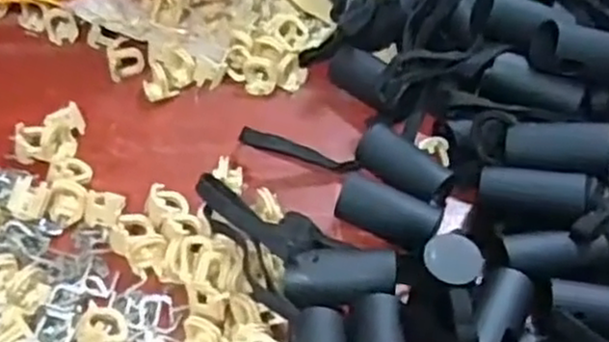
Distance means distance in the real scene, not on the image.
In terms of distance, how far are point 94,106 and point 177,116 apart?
5.7 cm

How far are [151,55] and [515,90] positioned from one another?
25.4 centimetres

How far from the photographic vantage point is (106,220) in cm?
43.9

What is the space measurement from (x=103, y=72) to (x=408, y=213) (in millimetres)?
244

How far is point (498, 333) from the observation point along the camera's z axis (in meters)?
0.378

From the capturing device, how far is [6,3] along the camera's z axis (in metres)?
0.563

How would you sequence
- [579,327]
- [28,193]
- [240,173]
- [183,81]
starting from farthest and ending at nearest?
[183,81]
[240,173]
[28,193]
[579,327]

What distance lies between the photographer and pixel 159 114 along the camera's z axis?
0.516 meters

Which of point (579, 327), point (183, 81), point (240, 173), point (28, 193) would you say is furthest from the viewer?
point (183, 81)

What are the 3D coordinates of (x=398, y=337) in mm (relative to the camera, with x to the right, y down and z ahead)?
(48, 86, 379)

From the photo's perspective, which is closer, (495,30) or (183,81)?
(495,30)

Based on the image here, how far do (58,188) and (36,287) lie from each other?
0.067 meters

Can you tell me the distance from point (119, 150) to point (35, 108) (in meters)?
0.069

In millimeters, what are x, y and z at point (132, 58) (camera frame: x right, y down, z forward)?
(-123, -80, 530)

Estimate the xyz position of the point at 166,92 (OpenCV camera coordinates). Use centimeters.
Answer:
(-9.6, -5.4, 51.7)

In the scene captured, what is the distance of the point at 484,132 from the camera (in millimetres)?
470

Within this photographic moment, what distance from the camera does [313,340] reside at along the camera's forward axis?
38.0 cm

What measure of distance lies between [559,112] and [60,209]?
317mm

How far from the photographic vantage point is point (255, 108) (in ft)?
1.711

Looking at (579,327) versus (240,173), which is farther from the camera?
(240,173)

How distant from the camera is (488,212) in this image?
0.444 metres

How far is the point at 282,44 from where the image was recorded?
0.528 m

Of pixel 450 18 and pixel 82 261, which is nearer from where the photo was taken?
pixel 82 261
